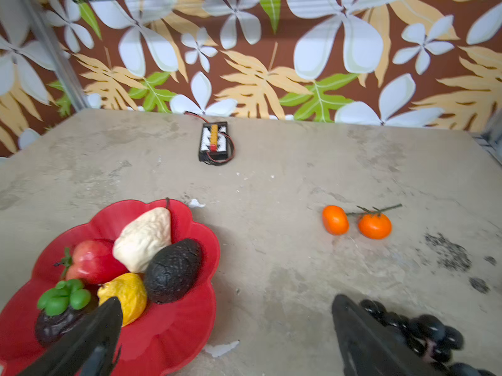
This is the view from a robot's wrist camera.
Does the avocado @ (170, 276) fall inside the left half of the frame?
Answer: yes
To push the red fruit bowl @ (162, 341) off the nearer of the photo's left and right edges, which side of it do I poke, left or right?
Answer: right
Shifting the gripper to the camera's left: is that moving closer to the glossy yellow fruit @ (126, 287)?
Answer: yes
